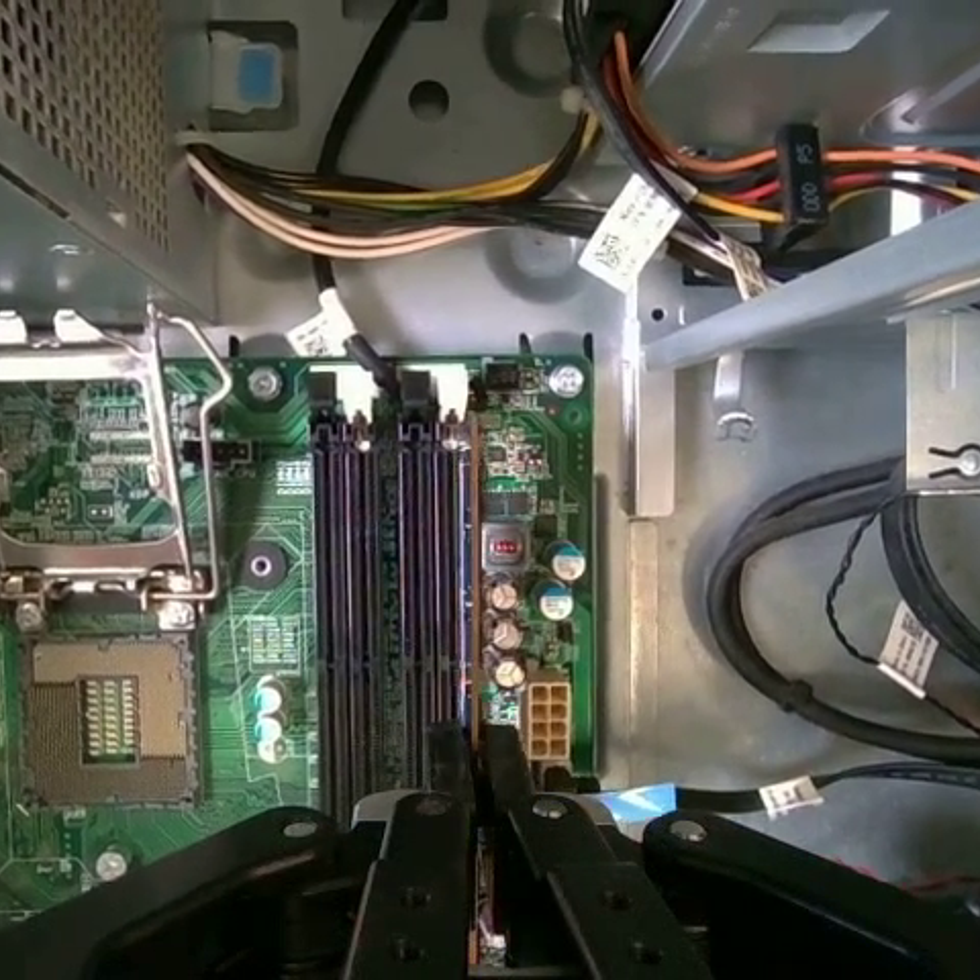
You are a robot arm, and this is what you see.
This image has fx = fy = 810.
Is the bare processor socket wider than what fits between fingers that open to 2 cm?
Yes.
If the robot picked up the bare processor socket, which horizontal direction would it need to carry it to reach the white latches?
Right.
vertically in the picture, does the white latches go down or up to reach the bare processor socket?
Down.
